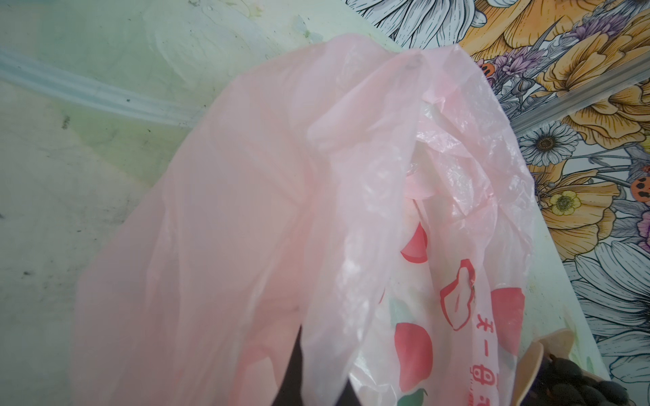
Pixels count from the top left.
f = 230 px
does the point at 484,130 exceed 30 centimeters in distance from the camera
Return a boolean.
False
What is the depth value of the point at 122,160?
Roughly 13.6 centimeters
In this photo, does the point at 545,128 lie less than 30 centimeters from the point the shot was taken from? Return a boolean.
False
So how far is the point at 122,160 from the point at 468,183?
Roughly 29.7 centimeters
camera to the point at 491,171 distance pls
Roughly 23.0 centimeters
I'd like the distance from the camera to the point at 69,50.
Roughly 14.0 centimeters
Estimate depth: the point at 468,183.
Roughly 24.3 centimeters
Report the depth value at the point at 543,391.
Roughly 21.8 centimeters
